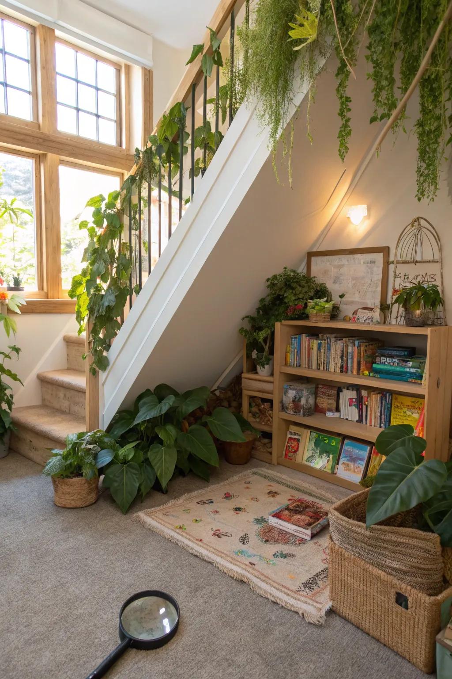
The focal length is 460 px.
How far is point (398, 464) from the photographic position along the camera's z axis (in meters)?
1.49

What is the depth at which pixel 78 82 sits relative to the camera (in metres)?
3.95

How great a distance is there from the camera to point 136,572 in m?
1.89

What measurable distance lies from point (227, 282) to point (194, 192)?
1.84ft

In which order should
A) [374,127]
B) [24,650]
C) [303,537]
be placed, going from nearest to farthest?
1. [24,650]
2. [303,537]
3. [374,127]

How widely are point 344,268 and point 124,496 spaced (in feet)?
6.44

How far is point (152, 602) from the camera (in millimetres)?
1590

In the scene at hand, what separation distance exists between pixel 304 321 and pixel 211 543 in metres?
1.45

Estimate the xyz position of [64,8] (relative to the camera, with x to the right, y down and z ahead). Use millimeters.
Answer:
(-1265, -2595, 3623)

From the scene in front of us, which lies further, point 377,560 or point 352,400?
point 352,400

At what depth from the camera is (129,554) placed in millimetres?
2021

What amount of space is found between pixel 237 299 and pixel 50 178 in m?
1.98

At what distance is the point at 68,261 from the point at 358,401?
2.64m

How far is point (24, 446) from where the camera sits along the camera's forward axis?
10.5ft

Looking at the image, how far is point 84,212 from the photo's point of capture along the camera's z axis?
4027mm

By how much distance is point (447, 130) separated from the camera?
2.42 m

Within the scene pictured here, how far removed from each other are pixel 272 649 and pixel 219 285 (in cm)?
176

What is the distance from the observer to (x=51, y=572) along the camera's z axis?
189 cm

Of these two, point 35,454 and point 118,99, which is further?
point 118,99

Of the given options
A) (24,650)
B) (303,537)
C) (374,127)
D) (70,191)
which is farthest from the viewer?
(70,191)

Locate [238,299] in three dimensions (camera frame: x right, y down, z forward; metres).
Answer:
(0.08, -0.26, 2.96)

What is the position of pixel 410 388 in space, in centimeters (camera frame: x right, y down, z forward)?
(96, 25, 241)

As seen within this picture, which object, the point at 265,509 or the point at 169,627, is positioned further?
the point at 265,509
